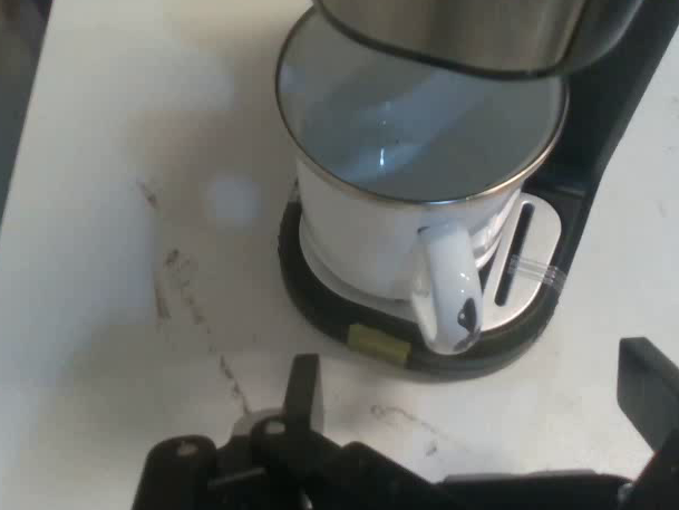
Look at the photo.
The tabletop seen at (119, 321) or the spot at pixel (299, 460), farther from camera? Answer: The tabletop seen at (119, 321), by depth.
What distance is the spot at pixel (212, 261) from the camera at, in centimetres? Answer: 28.6 centimetres, roughly.
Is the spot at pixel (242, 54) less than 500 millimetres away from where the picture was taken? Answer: yes
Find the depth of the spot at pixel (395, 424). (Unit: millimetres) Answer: Looks like 255 millimetres.
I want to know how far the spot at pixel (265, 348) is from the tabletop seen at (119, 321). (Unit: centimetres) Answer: Estimated: 6.1 centimetres.
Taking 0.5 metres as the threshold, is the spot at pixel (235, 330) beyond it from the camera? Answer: no
